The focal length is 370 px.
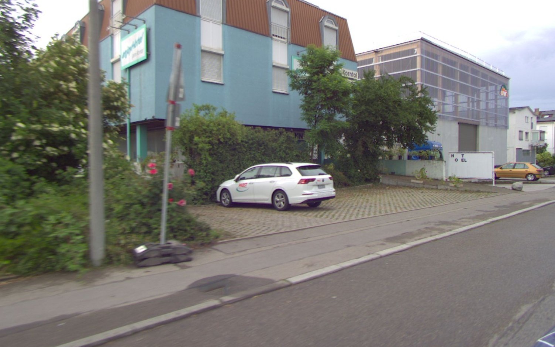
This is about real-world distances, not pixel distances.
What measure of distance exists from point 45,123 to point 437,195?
13826 mm

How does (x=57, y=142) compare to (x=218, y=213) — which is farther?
(x=218, y=213)

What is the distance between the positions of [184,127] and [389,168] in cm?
1521

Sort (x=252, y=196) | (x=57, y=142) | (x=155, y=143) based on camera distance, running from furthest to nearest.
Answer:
1. (x=155, y=143)
2. (x=252, y=196)
3. (x=57, y=142)

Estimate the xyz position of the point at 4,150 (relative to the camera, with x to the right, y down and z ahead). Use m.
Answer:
(-5.95, -0.47, 7.62)

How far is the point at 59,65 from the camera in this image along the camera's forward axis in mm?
8874

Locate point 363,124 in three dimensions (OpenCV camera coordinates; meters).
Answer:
(4.88, -2.70, 21.22)

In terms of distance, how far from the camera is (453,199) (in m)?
14.1

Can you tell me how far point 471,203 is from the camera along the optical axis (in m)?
13.0

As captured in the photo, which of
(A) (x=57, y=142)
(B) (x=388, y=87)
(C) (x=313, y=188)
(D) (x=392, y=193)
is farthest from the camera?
(B) (x=388, y=87)

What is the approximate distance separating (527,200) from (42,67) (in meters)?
16.1

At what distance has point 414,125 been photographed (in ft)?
68.9

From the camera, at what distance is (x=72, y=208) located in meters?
5.76

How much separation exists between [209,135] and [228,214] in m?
4.19

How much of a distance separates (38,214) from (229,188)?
8.01 metres

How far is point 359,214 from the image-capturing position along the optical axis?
982 cm

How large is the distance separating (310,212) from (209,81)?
9869mm

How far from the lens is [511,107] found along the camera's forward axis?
58.7 meters

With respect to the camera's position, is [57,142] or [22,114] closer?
[22,114]

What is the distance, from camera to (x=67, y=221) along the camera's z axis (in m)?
5.15

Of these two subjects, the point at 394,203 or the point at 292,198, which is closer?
the point at 292,198

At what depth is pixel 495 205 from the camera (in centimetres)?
1245

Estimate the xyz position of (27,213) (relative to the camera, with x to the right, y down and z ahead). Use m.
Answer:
(-3.41, 0.52, 4.81)
